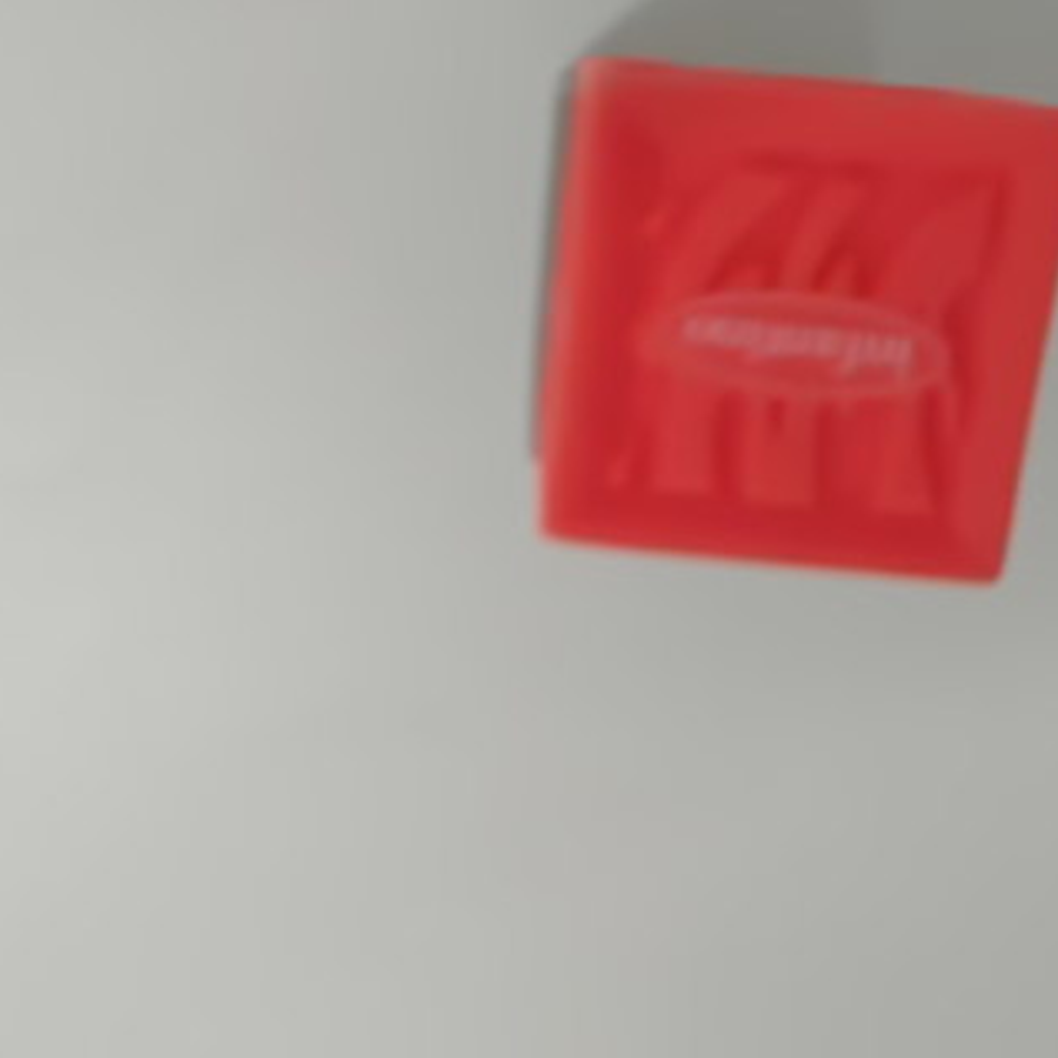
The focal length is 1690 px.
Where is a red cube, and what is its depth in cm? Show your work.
Pixel: (802, 268)
Edge pixels: (552, 295), (1043, 345)
Size in pixels = √((1043 - 552)² + (345 - 295)²) = 494 px
Actual size ≈ 5.6 cm
Distance from the camera = focal length × actual size / size in pixels = 1690 × 5.6 / 494 = 19.2 cm
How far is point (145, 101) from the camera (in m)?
0.29
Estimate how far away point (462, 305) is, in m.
0.30
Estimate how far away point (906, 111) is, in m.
0.19
